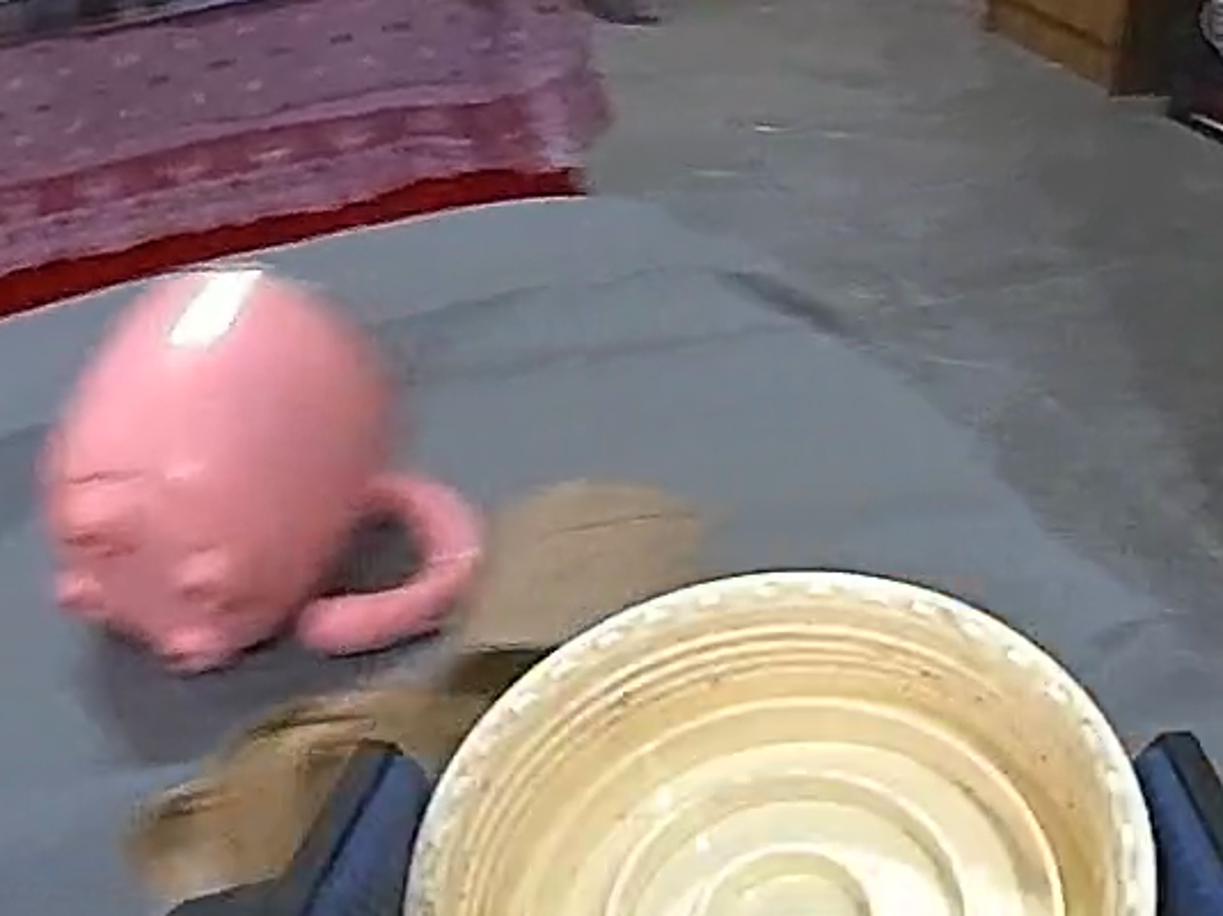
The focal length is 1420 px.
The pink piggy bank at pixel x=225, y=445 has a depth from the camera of 11.7 in.
